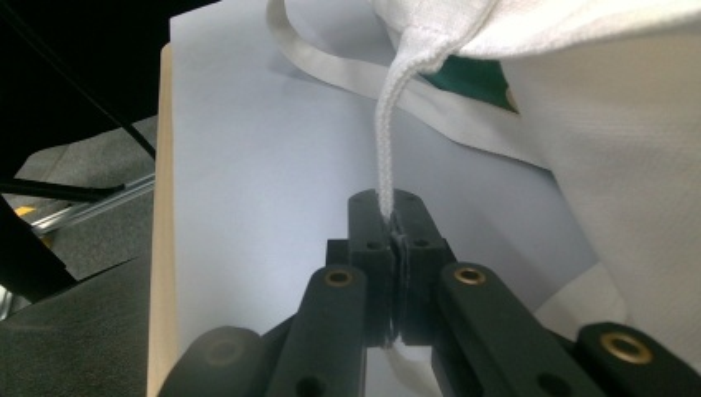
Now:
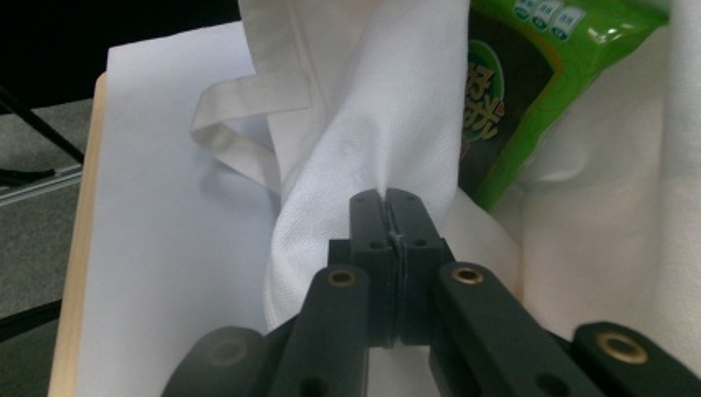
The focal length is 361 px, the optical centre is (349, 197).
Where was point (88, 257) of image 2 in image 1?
[172, 159]
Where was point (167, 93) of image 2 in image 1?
[224, 39]
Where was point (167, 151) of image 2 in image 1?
[230, 77]
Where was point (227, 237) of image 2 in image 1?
[291, 125]
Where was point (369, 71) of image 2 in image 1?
out of view
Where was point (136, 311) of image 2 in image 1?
[218, 186]
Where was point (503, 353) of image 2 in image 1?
on the gripper
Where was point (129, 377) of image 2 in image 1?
[219, 230]
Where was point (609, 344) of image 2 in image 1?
on the gripper
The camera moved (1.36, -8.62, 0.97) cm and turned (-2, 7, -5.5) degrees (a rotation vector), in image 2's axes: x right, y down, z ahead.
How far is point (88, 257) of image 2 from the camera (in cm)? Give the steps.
Same point in image 1: (172, 159)
Lens distortion: small
With the camera's turn undone = (172, 159) rotated by (2, -7, 5.5) degrees = (118, 123)
Parallax in y = 123 - 257 = -134 px
Pixels from centre = 123 - 197 = -74 px
Depth = (focal length · move down - pixels from centre · move ahead) / parallax = (361 · (-8.62) - (-74) · 0.97) / (-134) = (-3111.82 - (-71.78)) / (-134) = -3040.04 / (-134) = 22.7 cm
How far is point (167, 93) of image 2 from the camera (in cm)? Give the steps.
Same point in image 1: (224, 39)
Lens distortion: small
With the camera's turn undone = (224, 39) rotated by (2, -7, 5.5) degrees = (187, 1)
Parallax in y = 1 - 93 = -92 px
Pixels from centre = 1 - 197 = -196 px
Depth = (focal length · move down - pixels from centre · move ahead) / parallax = (361 · (-8.62) - (-196) · 0.97) / (-92) = (-3111.82 - (-190.12)) / (-92) = -2921.7 / (-92) = 31.8 cm
